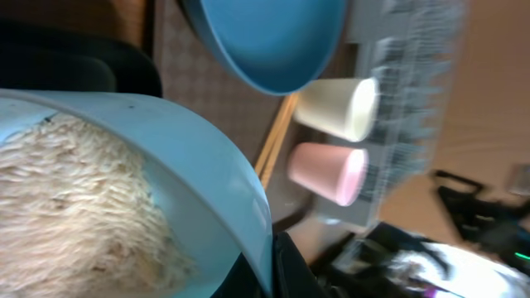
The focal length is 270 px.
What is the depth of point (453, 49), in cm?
80.0
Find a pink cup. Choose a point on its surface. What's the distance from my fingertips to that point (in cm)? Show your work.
Where the fingertips would meet: pixel (264, 244), depth ≈ 9.5 cm
Pink cup: pixel (326, 168), depth ≈ 33.5 cm
Ahead = object depth - fingertip depth = 33.5 - 9.5 = 24.0 cm
Right of the fingertips ≈ 7.5 cm
Down from the fingertips ≈ -1.0 cm
Straight-line distance = √(ahead² + right² + down²) = √(24.0² + 7.5² + (-1.0)²) = 25.2 cm
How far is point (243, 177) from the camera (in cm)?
8.1
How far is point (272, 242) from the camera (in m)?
0.084
